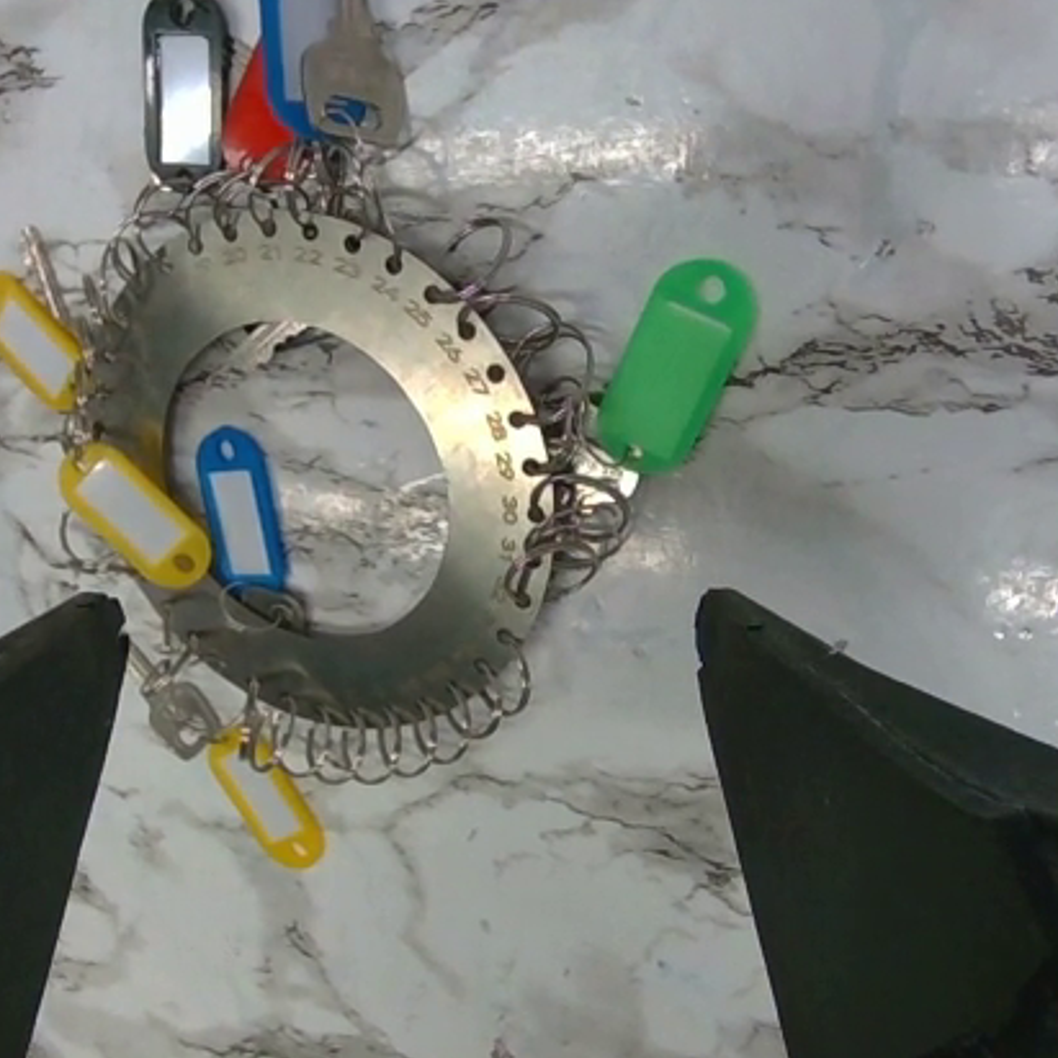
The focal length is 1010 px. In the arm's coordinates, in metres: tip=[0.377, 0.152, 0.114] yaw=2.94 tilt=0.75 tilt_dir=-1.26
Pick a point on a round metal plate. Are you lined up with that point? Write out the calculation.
Round metal plate: pixel (343, 281)
Spot straight below the gripper: (581, 483)
Error right in the picture ≈ -0.056 m
Error up in the picture ≈ 0.045 m
Picture right, in the arm's axes = (cos(yaw), sin(yaw)) = (cos(2.94), sin(2.94)) = (-0.980, 0.200)
Picture up, in the arm's axes = (-sin(yaw), cos(yaw)) = (-0.200, -0.980)
Move = error right * picture right + error up * picture up = -0.056 * (-0.980, 0.200) + 0.045 * (-0.200, -0.980) = (0.046, -0.055) m
Target = tip + move = (0.377, 0.152) + (0.046, -0.055) = (0.423, 0.097) m
Distance to move = sqrt(0.046^2 + (-0.055)^2) = 0.072 m
Lined up (within 0.02 m)? 0.072 >= 0.02, so no
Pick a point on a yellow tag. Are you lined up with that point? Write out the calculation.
Yellow tag: pixel (109, 490)
Spot straight below the gripper: (581, 483)
Error right in the picture ≈ -0.129 m
Error up in the picture ≈ -0.011 m
Picture right, in the arm's axes = (cos(yaw), sin(yaw)) = (cos(2.94), sin(2.94)) = (-0.980, 0.200)
Picture up, in the arm's axes = (-sin(yaw), cos(yaw)) = (-0.200, -0.980)
Move = error right * picture right + error up * picture up = -0.129 * (-0.980, 0.200) + (-0.011) * (-0.200, -0.980) = (0.129, -0.015) m
Target = tip + move = (0.377, 0.152) + (0.129, -0.015) = (0.506, 0.137) m
Distance to move = sqrt(0.129^2 + (-0.015)^2) = 0.130 m
Lined up (within 0.02 m)? 0.130 >= 0.02, so no
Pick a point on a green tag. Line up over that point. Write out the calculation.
Green tag: pixel (698, 323)
Spot straight below the gripper: (581, 483)
Error right in the picture ≈ 0.024 m
Error up in the picture ≈ 0.036 m
Picture right, in the arm's axes = (cos(yaw), sin(yaw)) = (cos(2.94), sin(2.94)) = (-0.980, 0.200)
Picture up, in the arm's axes = (-sin(yaw), cos(yaw)) = (-0.200, -0.980)
Move = error right * picture right + error up * picture up = 0.024 * (-0.980, 0.200) + 0.036 * (-0.200, -0.980) = (-0.031, -0.030) m
Target = tip + move = (0.377, 0.152) + (-0.031, -0.030) = (0.346, 0.122) m
Distance to move = sqrt((-0.031)^2 + (-0.030)^2) = 0.043 m
Lined up to begin with (within 0.02 m)? 0.043 >= 0.02, so no
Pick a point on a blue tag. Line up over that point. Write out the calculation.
Blue tag: pixel (235, 477)
Spot straight below the gripper: (581, 483)
Error right in the picture ≈ -0.098 m
Error up in the picture ≈ -0.008 m
Picture right, in the arm's axes = (cos(yaw), sin(yaw)) = (cos(2.94), sin(2.94)) = (-0.980, 0.200)
Picture up, in the arm's axes = (-sin(yaw), cos(yaw)) = (-0.200, -0.980)
Move = error right * picture right + error up * picture up = -0.098 * (-0.980, 0.200) + (-0.008) * (-0.200, -0.980) = (0.098, -0.012) m
Target = tip + move = (0.377, 0.152) + (0.098, -0.012) = (0.475, 0.140) m
Distance to move = sqrt(0.098^2 + (-0.012)^2) = 0.099 m
Lined up to begin with (within 0.02 m)? 0.099 >= 0.02, so no
